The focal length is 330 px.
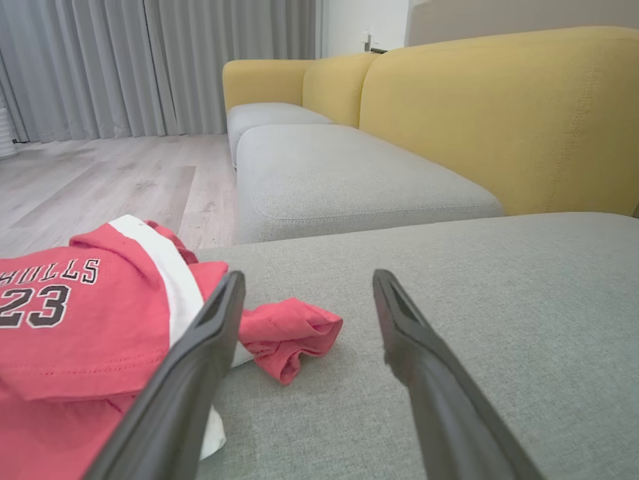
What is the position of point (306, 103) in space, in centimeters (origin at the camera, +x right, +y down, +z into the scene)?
(-10.1, -103.6, 251.6)

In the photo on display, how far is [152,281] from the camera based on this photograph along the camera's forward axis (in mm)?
197

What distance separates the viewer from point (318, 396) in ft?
0.679

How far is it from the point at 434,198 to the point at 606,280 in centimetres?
36.7

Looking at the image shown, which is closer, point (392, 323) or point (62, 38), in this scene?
point (392, 323)

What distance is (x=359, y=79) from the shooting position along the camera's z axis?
5.259ft

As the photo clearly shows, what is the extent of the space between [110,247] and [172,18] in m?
3.552

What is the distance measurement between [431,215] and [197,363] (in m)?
0.642

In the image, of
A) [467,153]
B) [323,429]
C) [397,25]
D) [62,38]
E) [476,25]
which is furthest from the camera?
[62,38]

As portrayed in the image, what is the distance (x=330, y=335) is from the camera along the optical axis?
0.773 feet

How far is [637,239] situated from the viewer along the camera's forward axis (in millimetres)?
454

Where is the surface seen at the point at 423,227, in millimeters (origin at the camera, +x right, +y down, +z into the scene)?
(149, -17, 477)

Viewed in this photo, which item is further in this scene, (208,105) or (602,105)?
(208,105)

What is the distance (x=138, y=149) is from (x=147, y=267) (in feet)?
9.670

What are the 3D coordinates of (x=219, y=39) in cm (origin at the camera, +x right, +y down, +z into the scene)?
(-94.5, -189.5, 307.5)

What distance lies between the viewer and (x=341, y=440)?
182mm

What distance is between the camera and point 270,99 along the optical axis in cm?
262.7

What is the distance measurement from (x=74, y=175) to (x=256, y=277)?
88.37 inches

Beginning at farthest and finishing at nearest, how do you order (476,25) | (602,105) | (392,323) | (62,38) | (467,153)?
(62,38)
(476,25)
(467,153)
(602,105)
(392,323)

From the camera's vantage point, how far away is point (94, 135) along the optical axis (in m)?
3.098

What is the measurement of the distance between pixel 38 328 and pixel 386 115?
1385 millimetres

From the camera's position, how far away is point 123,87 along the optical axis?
300.3cm
